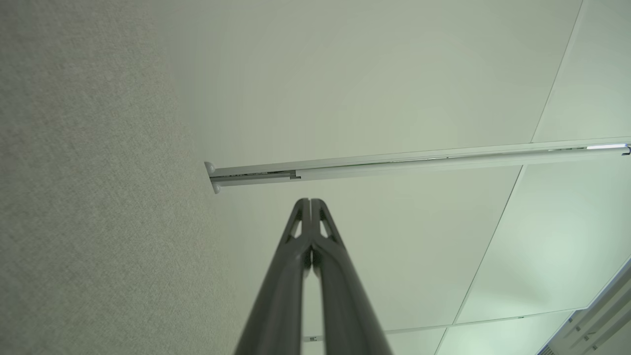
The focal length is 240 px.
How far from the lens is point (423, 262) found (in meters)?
1.01

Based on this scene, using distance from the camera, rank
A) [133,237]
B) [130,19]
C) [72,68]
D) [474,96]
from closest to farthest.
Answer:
[72,68], [133,237], [130,19], [474,96]

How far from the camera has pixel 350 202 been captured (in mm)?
848

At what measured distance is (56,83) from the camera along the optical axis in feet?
0.49

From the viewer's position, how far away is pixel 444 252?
96.8cm

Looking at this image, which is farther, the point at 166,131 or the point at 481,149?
the point at 481,149

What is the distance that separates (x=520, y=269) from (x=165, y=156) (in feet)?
4.52

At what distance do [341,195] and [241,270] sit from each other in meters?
0.52

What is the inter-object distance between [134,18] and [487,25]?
73.0 centimetres

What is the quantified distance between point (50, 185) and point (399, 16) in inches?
27.69

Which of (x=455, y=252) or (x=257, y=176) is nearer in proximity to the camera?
(x=257, y=176)

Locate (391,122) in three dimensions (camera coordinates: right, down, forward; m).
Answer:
(0.223, -0.192, 0.708)

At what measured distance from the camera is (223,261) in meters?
0.41

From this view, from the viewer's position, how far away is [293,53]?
1.988ft

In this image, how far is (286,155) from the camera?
0.75 meters

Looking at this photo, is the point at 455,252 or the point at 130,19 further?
the point at 455,252

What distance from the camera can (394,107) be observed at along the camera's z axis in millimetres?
686

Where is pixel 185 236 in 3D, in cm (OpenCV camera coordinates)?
(-15.7, 6.0, 29.0)

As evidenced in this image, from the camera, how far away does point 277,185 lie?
79.8 cm

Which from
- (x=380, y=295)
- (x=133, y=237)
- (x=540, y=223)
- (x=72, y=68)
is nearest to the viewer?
(x=72, y=68)

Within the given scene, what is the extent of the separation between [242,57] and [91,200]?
1.805 feet

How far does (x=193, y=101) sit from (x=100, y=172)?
0.54 metres

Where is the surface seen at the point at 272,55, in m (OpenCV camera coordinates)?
(-0.108, -0.331, 0.605)
